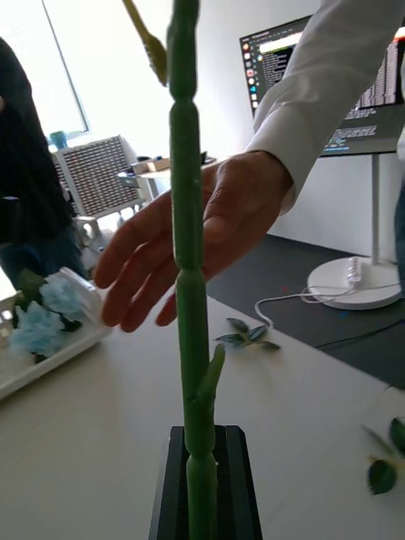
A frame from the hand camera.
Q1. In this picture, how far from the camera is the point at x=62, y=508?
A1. 43.8 cm.

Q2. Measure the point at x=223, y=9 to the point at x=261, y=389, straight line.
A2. 263.6 cm.

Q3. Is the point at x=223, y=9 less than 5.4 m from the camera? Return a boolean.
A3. True

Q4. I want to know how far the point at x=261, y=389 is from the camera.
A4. 53.8 cm.

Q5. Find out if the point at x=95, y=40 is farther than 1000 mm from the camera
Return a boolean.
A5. True

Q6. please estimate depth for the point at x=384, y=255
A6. 207.2 cm.

